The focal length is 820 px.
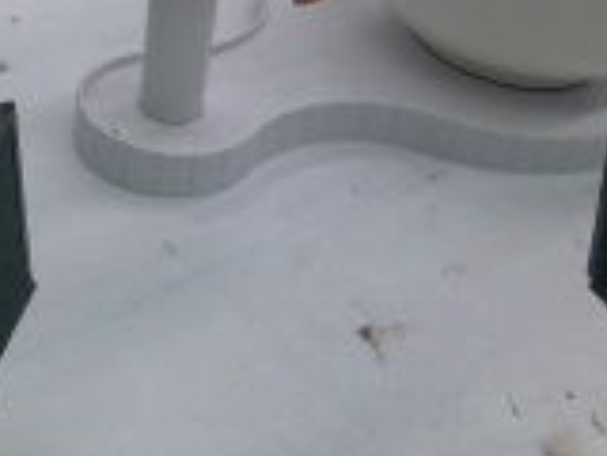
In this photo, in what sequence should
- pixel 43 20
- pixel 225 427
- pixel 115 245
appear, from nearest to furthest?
pixel 225 427 < pixel 115 245 < pixel 43 20

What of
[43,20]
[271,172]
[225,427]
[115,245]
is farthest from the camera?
[43,20]

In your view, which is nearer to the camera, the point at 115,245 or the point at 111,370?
the point at 111,370

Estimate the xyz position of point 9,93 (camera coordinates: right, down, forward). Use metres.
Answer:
(-0.097, -0.044, 0.261)

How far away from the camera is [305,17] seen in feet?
1.030

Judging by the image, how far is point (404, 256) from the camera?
0.242 meters

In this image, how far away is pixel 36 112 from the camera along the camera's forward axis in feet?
0.843

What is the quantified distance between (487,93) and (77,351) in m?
0.172

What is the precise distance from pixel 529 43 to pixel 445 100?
0.034 metres

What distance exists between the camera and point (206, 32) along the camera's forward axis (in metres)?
0.232

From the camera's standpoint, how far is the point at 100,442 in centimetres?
17.7

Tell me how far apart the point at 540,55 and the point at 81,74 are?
0.154 m

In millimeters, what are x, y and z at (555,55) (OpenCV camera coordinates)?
(81, -56, 268)

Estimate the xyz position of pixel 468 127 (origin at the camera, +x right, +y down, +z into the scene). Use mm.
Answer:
(54, -34, 276)

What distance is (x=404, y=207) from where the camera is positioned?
0.260m

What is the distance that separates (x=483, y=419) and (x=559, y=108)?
5.34 inches

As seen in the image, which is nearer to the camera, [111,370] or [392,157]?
[111,370]

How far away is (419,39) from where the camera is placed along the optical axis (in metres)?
0.301

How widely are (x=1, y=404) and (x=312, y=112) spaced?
13.6cm

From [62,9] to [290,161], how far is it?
0.389 ft

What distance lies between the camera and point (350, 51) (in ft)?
0.978

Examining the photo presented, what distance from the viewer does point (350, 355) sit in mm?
210

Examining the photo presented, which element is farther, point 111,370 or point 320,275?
point 320,275
